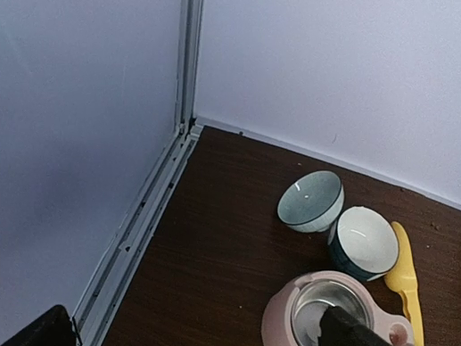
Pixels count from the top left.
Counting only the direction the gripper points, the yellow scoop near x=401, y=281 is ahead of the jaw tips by 196mm.
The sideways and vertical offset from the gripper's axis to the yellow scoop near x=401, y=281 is 307mm right and 207mm down.
